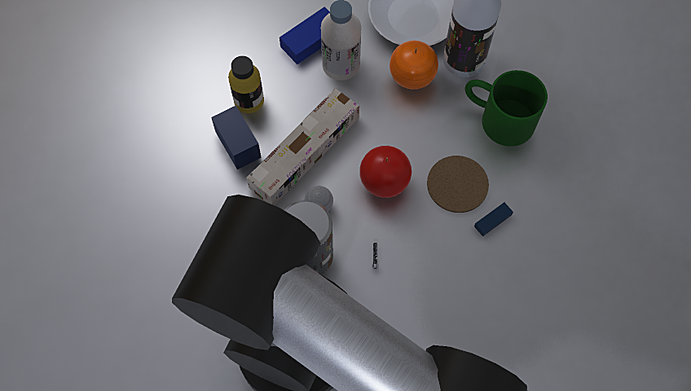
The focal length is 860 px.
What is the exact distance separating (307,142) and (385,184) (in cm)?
12.9

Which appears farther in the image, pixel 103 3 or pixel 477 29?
pixel 103 3

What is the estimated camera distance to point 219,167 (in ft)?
4.000

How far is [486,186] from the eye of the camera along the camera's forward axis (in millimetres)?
1205

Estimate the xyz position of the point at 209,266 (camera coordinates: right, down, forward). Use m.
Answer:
(-0.129, 0.068, 0.815)

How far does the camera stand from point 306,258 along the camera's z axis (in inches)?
33.58

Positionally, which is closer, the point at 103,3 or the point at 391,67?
the point at 391,67

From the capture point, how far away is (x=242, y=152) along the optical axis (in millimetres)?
1182

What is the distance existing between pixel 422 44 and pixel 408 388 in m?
0.584

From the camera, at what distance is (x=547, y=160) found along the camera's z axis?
48.25 inches

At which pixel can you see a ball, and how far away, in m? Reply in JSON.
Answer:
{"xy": [320, 196], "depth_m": 1.159}

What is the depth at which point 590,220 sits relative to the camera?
1189 mm

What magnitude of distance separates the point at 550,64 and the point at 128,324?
2.346 ft

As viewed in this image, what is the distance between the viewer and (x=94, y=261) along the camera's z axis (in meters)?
1.163

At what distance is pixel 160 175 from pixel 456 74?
45.8cm

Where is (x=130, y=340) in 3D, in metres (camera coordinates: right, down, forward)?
(-0.280, 0.189, 1.120)

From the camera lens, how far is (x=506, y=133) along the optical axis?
1.201 metres

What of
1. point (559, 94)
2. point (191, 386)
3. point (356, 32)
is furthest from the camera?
point (559, 94)

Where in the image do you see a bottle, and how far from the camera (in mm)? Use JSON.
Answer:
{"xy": [245, 85], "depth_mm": 1188}
